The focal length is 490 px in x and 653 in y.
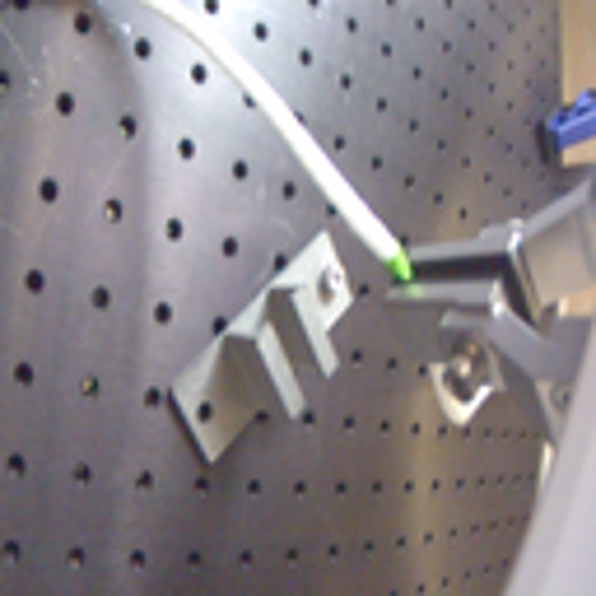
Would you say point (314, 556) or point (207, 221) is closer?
point (207, 221)

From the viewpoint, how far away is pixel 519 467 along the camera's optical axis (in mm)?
342

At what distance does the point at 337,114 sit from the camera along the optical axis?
0.23 meters

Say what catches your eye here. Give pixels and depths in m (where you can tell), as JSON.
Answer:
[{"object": "fixture", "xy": [253, 360], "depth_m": 0.186}, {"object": "cable", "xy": [300, 146]}]

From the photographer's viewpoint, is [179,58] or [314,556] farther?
[314,556]

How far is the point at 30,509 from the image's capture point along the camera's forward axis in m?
0.15

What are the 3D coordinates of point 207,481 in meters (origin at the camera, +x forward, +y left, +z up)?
(0.211, 0.043, -0.061)

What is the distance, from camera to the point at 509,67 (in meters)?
0.33

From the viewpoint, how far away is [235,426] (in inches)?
7.89

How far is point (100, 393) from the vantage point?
0.561 ft

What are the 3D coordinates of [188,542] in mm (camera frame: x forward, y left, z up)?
(192, 48, -76)

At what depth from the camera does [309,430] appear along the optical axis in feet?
0.74

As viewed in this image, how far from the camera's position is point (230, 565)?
0.669ft

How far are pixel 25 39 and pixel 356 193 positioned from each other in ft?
0.52

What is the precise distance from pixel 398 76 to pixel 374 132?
1.29 inches

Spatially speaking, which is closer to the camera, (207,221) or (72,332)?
(72,332)

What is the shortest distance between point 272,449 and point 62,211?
0.12 m

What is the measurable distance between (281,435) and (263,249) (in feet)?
0.21
